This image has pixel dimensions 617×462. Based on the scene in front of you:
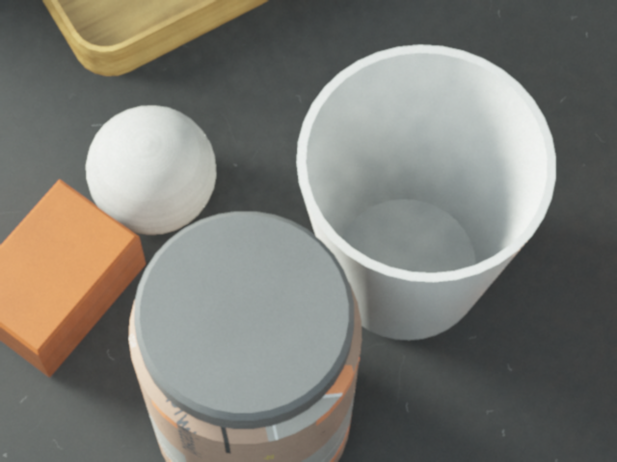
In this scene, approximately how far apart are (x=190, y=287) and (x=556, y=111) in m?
0.237

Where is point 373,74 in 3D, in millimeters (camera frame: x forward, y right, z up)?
(583, 24, 57)

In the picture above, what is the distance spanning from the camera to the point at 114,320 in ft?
2.147

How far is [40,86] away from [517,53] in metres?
0.208

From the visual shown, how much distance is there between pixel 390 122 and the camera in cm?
61.6

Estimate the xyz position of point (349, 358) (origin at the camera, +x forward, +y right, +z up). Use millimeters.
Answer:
(528, 14, -42)

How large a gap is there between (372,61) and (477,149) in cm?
6.6

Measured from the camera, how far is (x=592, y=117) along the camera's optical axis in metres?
0.690

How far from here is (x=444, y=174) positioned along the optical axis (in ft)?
2.121

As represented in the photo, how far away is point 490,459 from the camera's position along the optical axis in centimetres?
63.5

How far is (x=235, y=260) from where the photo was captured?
522mm

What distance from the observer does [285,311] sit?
1.692 ft

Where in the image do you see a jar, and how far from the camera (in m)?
(247, 343), 0.512 m

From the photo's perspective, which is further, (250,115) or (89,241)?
(250,115)

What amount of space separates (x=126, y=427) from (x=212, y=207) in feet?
0.330

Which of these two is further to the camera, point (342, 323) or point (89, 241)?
point (89, 241)

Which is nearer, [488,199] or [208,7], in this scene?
[488,199]

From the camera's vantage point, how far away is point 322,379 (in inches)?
19.99

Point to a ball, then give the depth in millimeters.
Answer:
[151,169], 624 millimeters
